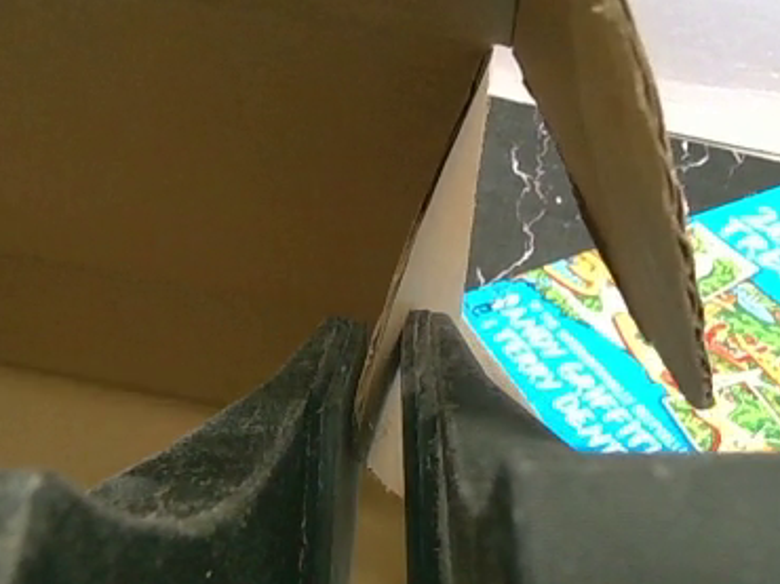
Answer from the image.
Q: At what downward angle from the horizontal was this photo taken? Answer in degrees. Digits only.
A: 48
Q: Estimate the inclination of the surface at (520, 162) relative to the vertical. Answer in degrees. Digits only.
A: 90
